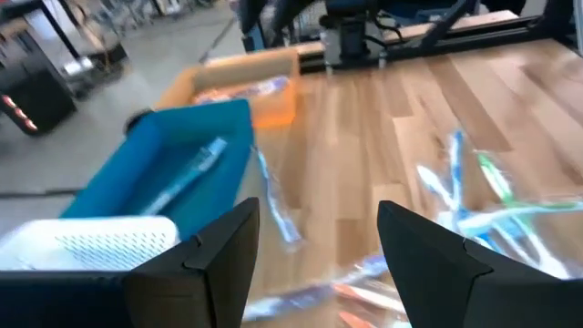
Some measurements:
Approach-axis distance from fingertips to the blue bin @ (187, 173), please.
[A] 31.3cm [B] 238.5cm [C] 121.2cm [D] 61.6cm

[A] 31.3cm

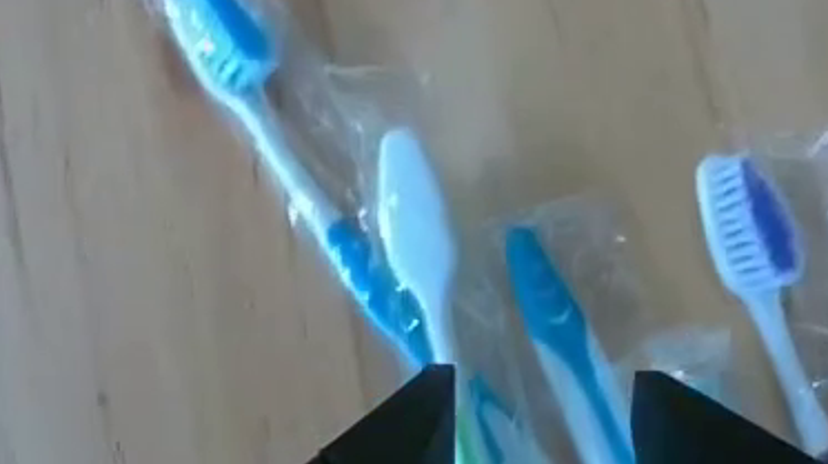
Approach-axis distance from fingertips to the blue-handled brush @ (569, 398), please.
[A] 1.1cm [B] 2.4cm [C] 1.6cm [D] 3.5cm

[D] 3.5cm

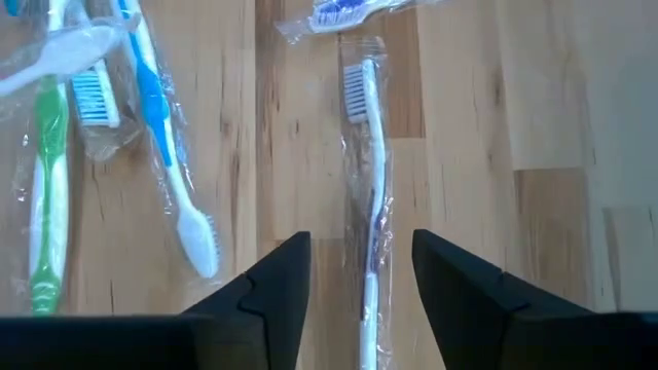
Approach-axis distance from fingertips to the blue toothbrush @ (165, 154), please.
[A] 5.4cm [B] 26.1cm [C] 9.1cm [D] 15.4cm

[A] 5.4cm

